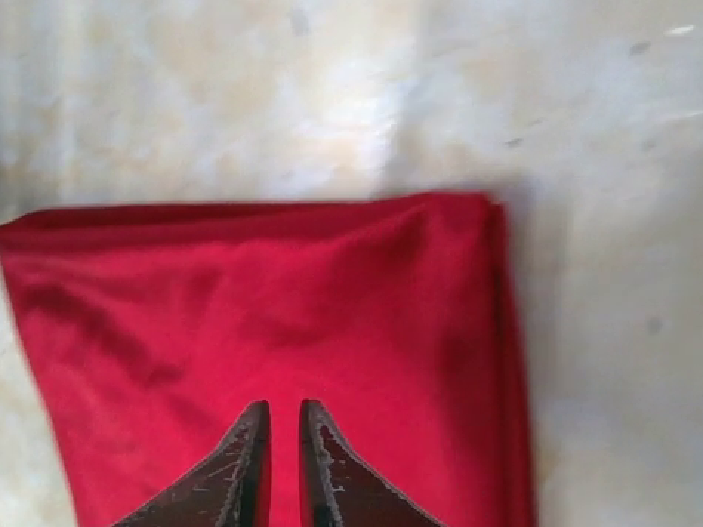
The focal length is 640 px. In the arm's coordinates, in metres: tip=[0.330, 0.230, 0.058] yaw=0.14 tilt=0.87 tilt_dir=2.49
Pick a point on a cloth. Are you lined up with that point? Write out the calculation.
Cloth: at (199, 308)
Going straight down, the gripper lands at: (378, 366)
Offset right in the picture ~ -0.070 m
Offset up in the picture ~ 0.004 m
Picture right, in the arm's axes = (cos(yaw), sin(yaw)) = (cos(0.14), sin(0.14)) = (0.990, 0.140)
Picture up, in the arm's axes = (-sin(yaw), cos(yaw)) = (-0.140, 0.990)
Move = offset right * picture right + offset up * picture up = -0.070 * (0.990, 0.140) + 0.004 * (-0.140, 0.990) = (-0.070, -0.006) m
Target = tip + move = (0.330, 0.230) + (-0.070, -0.006) = (0.260, 0.224) m
Length of the move = sqrt((-0.070)**2 + (-0.006)**2) = 0.070 m
Lined up (within 0.02 m)? 0.070 >= 0.02, so no
